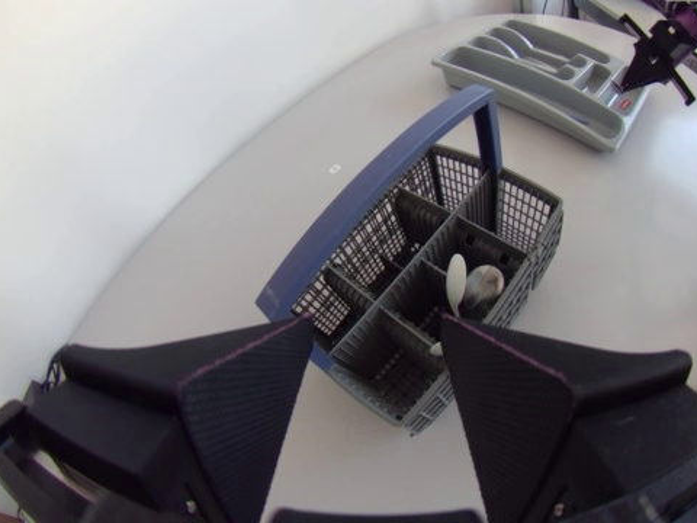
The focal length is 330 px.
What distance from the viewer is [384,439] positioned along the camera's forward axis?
11.61 inches

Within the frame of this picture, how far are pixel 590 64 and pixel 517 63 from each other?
0.149 m

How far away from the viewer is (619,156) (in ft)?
1.120

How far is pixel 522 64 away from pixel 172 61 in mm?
634

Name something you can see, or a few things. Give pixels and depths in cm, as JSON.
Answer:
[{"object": "basket", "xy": [418, 276], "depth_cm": 26.5}]

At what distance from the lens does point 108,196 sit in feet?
1.724

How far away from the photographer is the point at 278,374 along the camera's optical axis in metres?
0.078

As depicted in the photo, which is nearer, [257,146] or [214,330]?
[214,330]

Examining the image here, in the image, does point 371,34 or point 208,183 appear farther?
point 371,34

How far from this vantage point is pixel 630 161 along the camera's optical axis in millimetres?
330

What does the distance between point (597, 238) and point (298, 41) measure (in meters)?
0.680

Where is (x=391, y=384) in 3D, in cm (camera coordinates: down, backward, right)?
(12.5, -31.7, 4.2)

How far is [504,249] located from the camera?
244mm

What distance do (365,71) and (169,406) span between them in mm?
773

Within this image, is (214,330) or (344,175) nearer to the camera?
(214,330)

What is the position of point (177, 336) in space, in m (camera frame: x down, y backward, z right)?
(0.119, -0.454, -0.265)

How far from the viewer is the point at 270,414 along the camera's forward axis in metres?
0.073

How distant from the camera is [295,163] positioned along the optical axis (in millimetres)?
559
